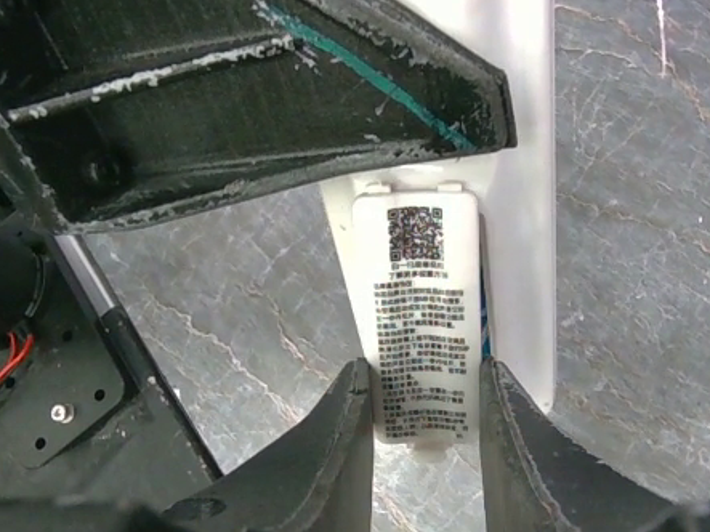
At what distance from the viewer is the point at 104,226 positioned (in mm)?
131

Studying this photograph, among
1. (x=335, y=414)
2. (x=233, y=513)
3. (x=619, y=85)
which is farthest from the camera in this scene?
(x=619, y=85)

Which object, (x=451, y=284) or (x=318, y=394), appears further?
(x=318, y=394)

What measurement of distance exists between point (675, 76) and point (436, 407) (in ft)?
0.841

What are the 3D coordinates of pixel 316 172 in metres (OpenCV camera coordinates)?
(-0.006, -0.016, 0.123)

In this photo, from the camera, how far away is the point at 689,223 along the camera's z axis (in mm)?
302

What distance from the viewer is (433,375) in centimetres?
14.2

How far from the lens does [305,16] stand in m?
0.109

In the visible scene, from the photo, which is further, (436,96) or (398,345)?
(398,345)

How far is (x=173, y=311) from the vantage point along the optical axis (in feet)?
1.240

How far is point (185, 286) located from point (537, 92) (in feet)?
0.954

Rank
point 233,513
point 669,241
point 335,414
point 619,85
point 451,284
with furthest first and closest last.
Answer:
point 619,85, point 669,241, point 451,284, point 335,414, point 233,513

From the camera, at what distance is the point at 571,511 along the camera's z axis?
0.221 feet

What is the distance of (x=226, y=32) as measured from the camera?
115 millimetres

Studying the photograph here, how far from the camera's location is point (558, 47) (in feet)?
1.140

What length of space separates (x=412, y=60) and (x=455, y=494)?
0.240 metres

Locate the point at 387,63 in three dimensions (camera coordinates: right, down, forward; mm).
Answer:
(5, -32, 110)

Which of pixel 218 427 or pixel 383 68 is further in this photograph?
pixel 218 427

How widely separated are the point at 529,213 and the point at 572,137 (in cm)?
21.6

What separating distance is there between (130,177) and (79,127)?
1.2 centimetres

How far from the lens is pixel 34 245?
0.395 metres

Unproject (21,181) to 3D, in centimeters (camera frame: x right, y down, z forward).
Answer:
(-5.6, -1.4, 12.6)

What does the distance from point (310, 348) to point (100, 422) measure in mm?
116
